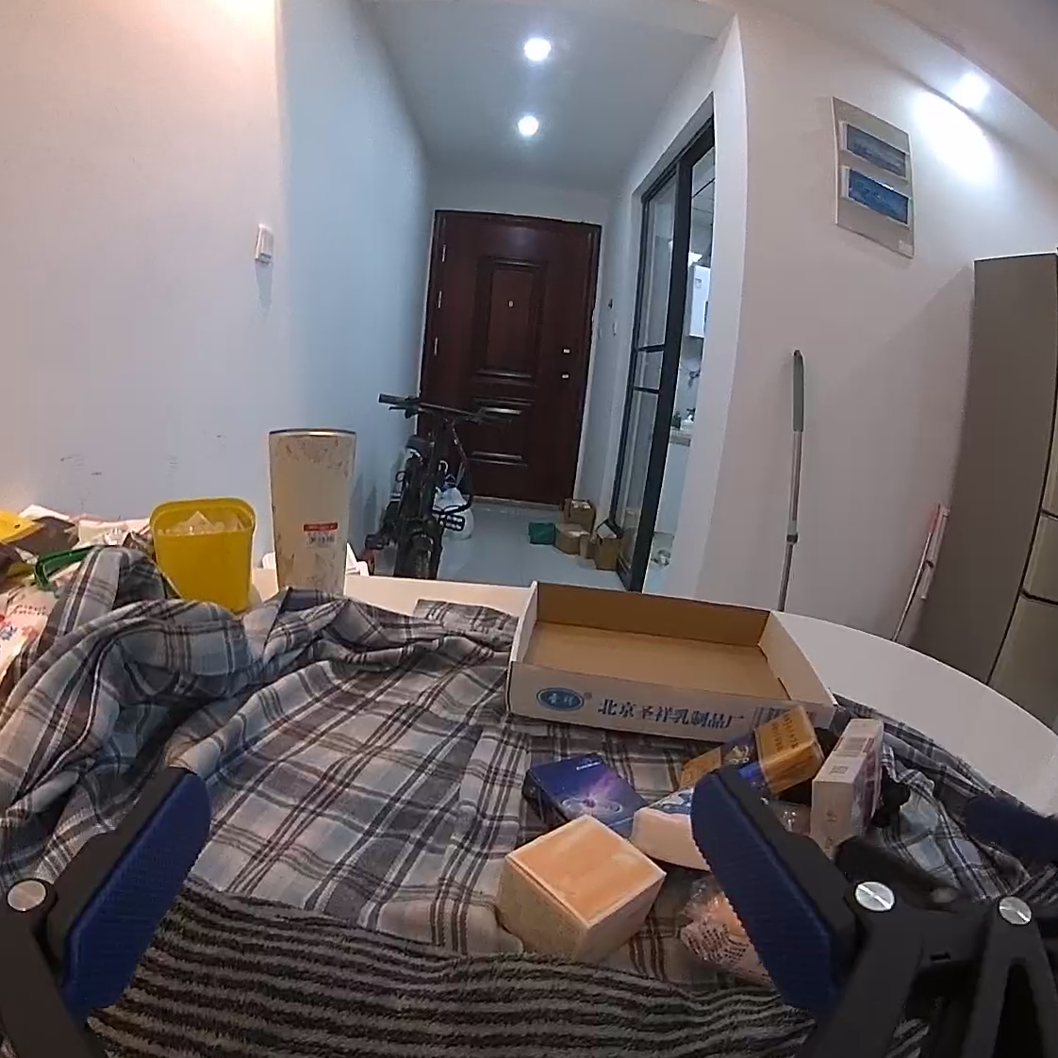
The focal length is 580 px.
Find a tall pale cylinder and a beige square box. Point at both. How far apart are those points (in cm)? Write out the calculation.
Tall pale cylinder: pixel (308, 462), depth ≈ 49.0 cm
Beige square box: pixel (575, 892), depth ≈ 20.7 cm
Gap in the image plane ≈ 29.6 cm
Depth gap = 49.0 - 20.7 = 28.3 cm
Total distance = sqrt(gap in the image plane^2 + depth gap^2) = sqrt(29.6^2 + 28.3^2) = 41.0 cm
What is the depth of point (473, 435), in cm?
419.2
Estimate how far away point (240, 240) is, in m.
1.067
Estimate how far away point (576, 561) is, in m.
3.221
